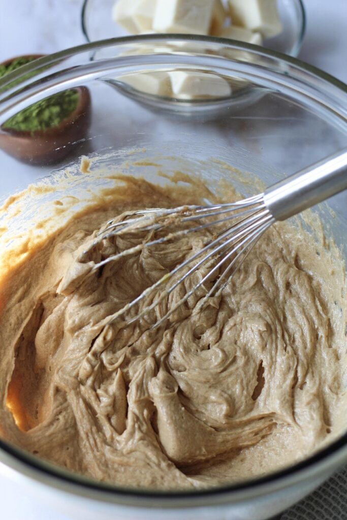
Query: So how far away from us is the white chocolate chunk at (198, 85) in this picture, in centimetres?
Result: Estimated at 48.4 centimetres.
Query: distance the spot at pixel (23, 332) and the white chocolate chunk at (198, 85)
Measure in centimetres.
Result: Best guess: 17.4 centimetres.
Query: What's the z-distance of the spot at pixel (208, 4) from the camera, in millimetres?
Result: Somewhere near 552 millimetres.
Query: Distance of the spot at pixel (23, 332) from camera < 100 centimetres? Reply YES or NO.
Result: YES
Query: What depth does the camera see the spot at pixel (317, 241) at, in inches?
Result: That's 18.4 inches.
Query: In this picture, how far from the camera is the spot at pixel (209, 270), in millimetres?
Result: Somewhere near 454 millimetres.
